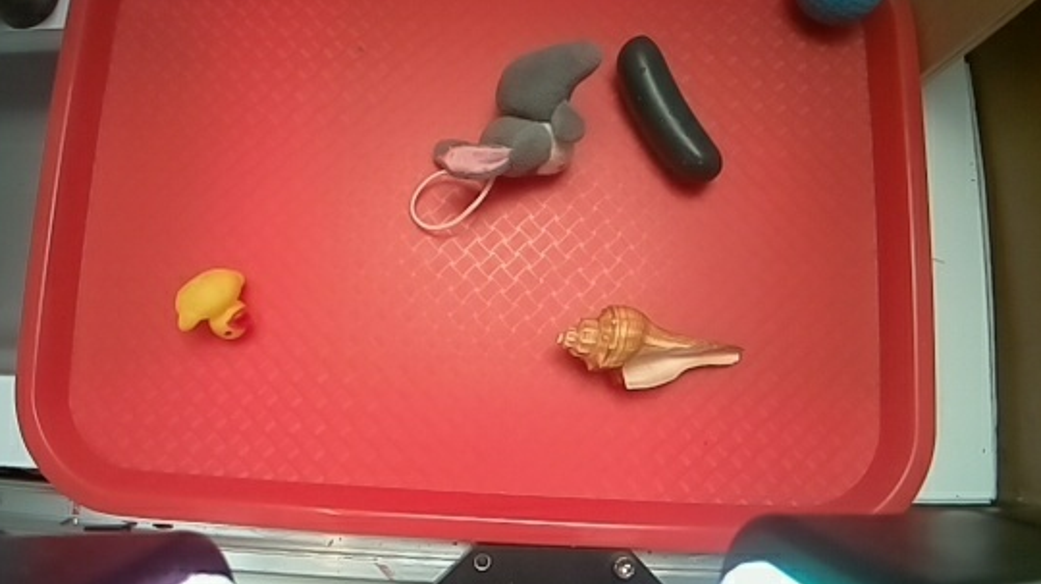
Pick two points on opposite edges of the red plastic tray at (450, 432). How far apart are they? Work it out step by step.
Real size ≈ 42.3 cm
Edges: (41, 196), (928, 240)
Size in pixels = √((928 − 41)² + (240 − 196)²) = 888 px
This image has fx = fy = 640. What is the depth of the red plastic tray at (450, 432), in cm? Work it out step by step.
Distance from the camera = focal length × real size ÷ size in pixels = 640 × 42.3 ÷ 888 = 30.5 cm
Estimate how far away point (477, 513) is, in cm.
28.1
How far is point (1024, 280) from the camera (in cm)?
27.9
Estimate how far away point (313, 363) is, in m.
0.299
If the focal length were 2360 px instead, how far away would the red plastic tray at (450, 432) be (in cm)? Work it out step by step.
Distance from the camera = focal length × real size ÷ size in pixels = 2360 × 42.3 ÷ 888 = 112.4 cm
